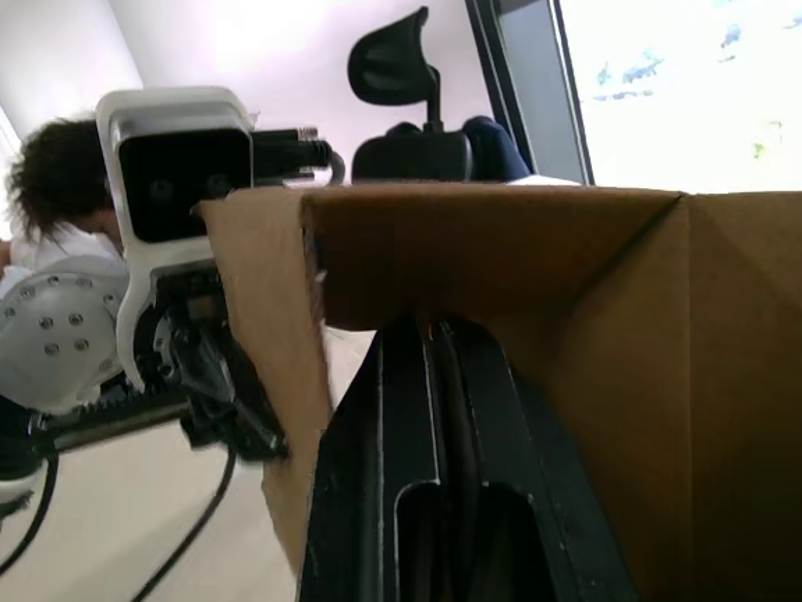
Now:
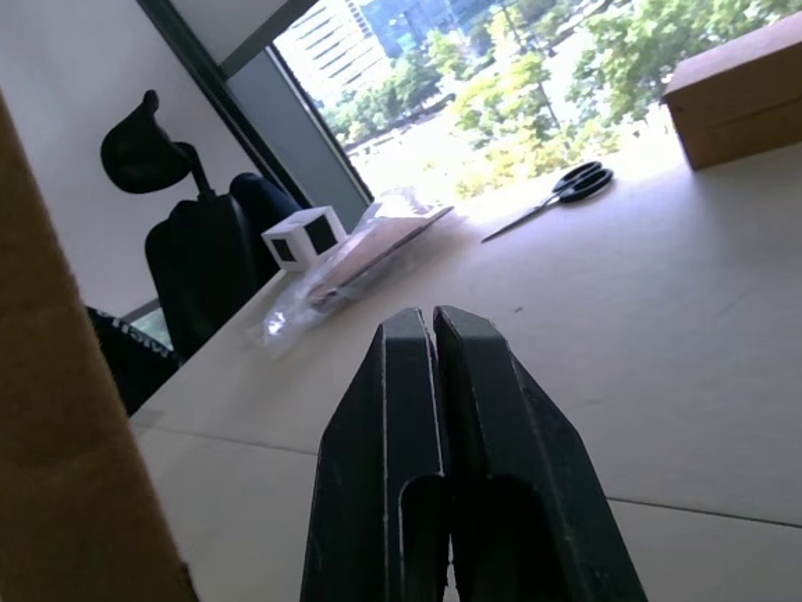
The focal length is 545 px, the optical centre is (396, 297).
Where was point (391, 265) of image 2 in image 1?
hidden
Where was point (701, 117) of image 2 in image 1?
out of view
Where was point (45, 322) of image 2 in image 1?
moved
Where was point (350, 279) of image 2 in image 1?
hidden
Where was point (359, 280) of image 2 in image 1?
hidden
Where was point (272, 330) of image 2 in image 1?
hidden
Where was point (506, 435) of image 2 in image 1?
on the gripper
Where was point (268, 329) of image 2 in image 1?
hidden
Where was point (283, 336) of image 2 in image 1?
hidden
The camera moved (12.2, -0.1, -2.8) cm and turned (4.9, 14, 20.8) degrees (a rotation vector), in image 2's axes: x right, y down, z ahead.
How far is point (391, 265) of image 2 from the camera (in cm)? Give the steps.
In image 1: hidden, so can't triangulate
Depth by eye ≈ 57.3 cm
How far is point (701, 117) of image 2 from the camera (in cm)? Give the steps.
In image 1: out of view, so can't triangulate
Depth by eye ≈ 39.2 cm
